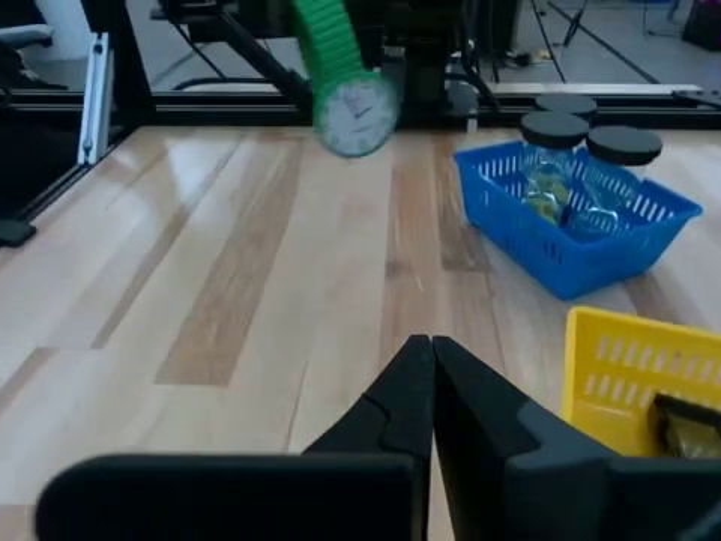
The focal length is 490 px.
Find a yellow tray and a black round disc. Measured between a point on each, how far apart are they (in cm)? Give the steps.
Yellow tray: pixel (636, 358), depth ≈ 25.2 cm
Black round disc: pixel (553, 129), depth ≈ 33.1 cm
Difference across the image ≈ 14.2 cm
Depth difference = 33.1 - 25.2 = 7.9 cm
Total distance = √(difference across the image² + depth difference²) = √(14.2² + 7.9²) = 16.2 cm
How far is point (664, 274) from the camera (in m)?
0.368
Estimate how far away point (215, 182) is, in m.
0.492
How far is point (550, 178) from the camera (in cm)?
37.1
